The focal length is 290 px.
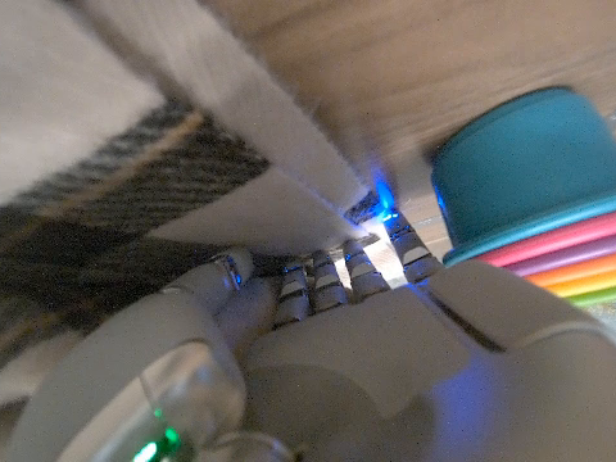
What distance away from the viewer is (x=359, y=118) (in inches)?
3.75

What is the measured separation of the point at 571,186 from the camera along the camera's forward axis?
0.10 m

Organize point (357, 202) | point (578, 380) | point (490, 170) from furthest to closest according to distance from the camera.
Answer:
1. point (357, 202)
2. point (490, 170)
3. point (578, 380)

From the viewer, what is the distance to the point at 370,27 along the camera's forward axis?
0.07m

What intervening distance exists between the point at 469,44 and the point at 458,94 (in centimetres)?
2.0

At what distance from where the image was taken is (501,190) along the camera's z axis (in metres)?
0.11

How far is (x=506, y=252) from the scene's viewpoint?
0.11 meters

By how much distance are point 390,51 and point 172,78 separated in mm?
54

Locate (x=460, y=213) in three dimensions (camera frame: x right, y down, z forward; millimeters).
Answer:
(67, -7, 128)

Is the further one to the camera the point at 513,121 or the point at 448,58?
the point at 513,121

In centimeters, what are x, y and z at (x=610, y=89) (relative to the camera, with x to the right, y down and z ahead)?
(12.6, -5.4, 12.3)

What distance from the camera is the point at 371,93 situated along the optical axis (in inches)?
3.39

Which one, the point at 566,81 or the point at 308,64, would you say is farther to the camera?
the point at 566,81

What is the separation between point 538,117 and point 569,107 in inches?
0.45

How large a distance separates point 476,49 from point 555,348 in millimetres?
73

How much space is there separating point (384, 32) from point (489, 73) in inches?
1.83

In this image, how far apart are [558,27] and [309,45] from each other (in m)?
0.07

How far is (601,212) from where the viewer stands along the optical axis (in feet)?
0.31

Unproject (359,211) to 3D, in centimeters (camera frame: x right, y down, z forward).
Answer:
(3.0, -1.0, 16.7)

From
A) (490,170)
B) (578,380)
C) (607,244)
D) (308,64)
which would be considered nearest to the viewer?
(578,380)

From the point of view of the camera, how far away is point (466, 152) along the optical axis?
124mm

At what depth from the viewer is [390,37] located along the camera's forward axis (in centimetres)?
7.1

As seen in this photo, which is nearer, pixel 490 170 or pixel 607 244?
pixel 607 244
